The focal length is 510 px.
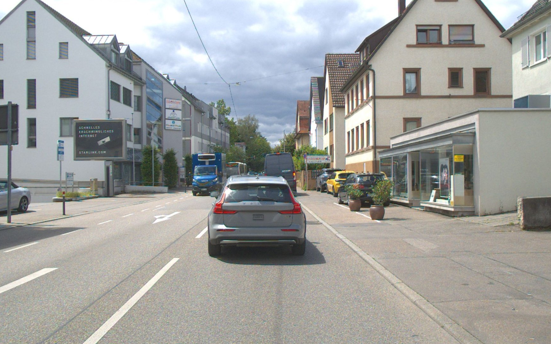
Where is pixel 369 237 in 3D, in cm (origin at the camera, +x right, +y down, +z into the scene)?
(224, 148, 1224)

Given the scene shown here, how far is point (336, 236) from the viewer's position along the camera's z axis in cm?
1272

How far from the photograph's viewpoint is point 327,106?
52007 mm

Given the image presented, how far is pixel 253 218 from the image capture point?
29.1ft

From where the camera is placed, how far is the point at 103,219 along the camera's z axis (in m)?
18.7

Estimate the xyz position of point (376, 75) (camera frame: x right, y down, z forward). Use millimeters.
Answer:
(6100, -5542, 31009)

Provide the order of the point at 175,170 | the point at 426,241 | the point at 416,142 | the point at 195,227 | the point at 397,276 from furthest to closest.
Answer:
1. the point at 175,170
2. the point at 416,142
3. the point at 195,227
4. the point at 426,241
5. the point at 397,276

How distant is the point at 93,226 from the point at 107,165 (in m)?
22.4

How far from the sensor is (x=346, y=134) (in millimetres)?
40642

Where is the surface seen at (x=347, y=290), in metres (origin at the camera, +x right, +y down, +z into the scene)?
(0.97, 1.52, 6.92)

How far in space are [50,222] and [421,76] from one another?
2241 centimetres

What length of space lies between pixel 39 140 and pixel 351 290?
43.2m

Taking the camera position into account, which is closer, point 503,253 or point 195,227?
point 503,253

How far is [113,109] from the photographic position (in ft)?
149

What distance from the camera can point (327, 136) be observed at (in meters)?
52.7

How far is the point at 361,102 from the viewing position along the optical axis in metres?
34.7

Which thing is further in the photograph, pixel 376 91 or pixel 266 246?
pixel 376 91

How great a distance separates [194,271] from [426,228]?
301 inches

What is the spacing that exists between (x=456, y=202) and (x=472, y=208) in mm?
538

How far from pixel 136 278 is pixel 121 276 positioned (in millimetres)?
383

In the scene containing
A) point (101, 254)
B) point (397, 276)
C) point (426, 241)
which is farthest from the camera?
point (426, 241)

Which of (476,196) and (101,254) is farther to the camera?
(476,196)

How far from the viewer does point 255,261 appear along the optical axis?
29.8 feet
